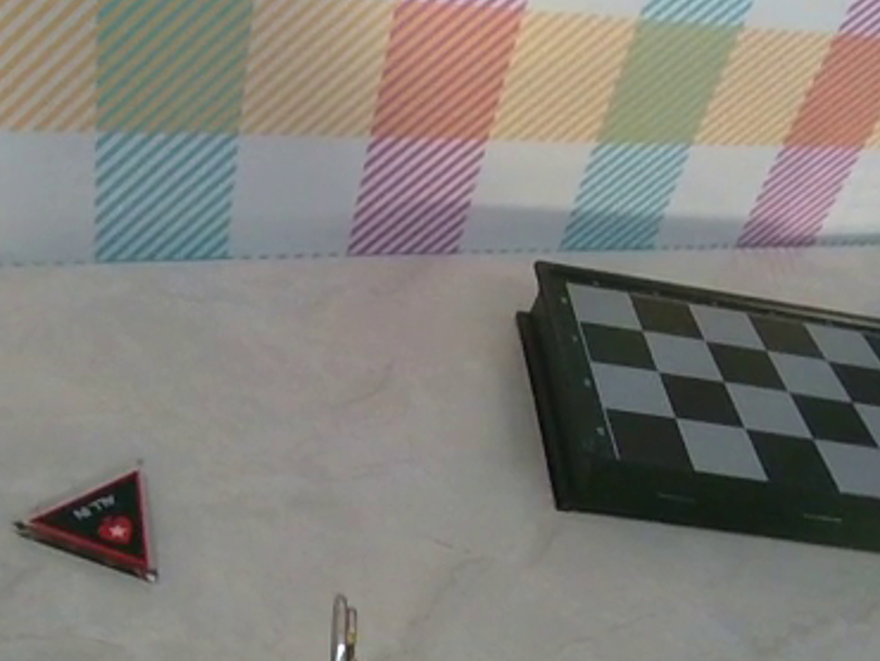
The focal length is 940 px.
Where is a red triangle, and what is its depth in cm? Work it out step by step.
Position in the image: (101, 529)
Endpoints: (36, 540), (149, 524)
Apparent size = √((149 - 36)² + (540 - 524)²) = 114 px
Actual size ≈ 5.0 cm
Distance = focal length · actual size / apparent size = 940 · 5.0 / 114 = 41.2 cm
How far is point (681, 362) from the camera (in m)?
0.539
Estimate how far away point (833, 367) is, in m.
0.563
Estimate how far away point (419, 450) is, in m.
0.505
